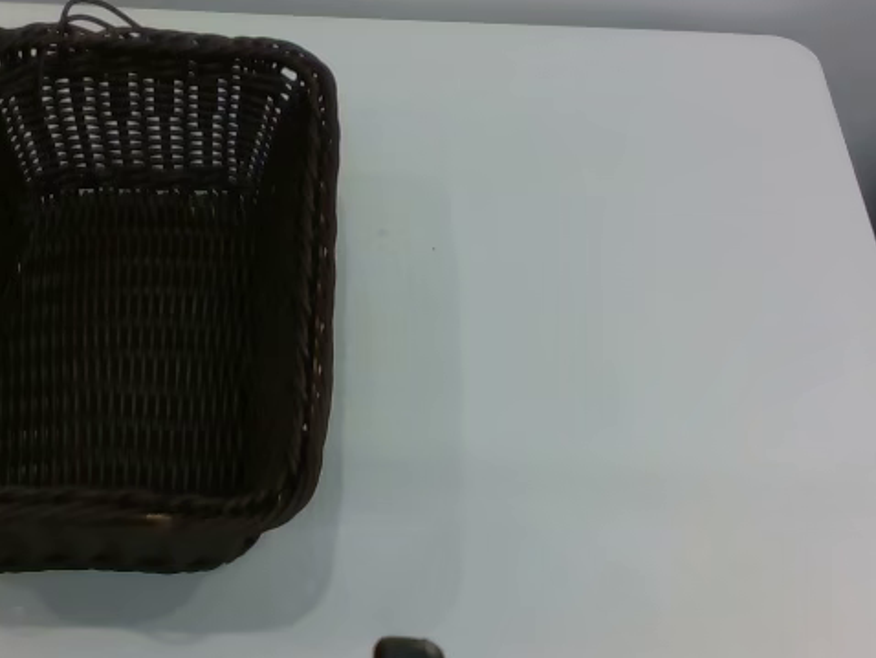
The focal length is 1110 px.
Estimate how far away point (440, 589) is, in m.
0.509
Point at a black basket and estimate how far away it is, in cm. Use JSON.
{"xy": [103, 312], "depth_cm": 58.4}
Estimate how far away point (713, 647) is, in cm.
49.5
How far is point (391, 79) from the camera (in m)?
0.697
